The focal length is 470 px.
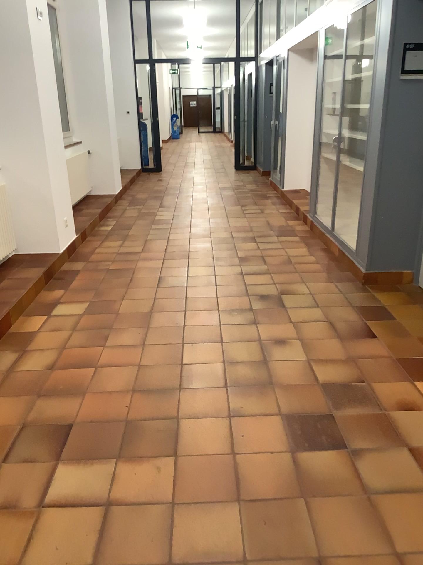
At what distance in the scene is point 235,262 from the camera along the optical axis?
439 centimetres

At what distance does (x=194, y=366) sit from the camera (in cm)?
271

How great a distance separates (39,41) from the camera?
13.2ft

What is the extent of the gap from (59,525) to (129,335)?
58.8 inches

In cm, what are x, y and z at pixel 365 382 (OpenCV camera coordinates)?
(83, 56, 251)

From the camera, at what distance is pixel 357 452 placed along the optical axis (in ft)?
6.56

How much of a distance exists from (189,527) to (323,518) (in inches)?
19.0

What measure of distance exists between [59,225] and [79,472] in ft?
9.87

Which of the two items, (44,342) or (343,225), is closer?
(44,342)

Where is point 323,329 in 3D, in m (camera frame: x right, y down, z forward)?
(0.75, 0.35, 3.10)

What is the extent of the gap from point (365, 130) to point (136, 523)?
323cm

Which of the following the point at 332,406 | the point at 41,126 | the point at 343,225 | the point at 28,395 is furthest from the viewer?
the point at 343,225

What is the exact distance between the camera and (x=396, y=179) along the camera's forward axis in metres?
3.57

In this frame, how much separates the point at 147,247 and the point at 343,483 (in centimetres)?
347

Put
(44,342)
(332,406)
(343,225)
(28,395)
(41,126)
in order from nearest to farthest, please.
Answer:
(332,406) < (28,395) < (44,342) < (41,126) < (343,225)

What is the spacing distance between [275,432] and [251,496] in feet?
1.29

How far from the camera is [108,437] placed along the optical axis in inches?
84.0

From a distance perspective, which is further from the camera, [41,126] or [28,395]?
[41,126]

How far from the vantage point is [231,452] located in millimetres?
2023

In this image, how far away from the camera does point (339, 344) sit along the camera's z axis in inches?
114

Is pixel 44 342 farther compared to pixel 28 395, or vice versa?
pixel 44 342

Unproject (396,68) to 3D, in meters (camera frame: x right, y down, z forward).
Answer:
(1.33, -1.48, 3.35)

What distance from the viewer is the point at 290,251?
4660 millimetres
